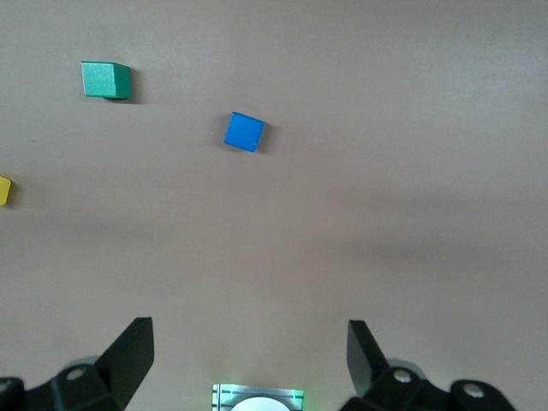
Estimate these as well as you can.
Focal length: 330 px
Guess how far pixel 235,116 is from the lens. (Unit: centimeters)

Approx. 50.5 cm.

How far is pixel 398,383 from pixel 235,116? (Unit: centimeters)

Approx. 45.9 cm.

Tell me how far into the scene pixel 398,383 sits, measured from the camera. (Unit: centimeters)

Approx. 10.1 cm.

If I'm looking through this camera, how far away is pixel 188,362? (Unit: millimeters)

Approx. 681 mm.

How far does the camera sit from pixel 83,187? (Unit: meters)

Approx. 0.583 m.

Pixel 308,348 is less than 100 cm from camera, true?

Yes.

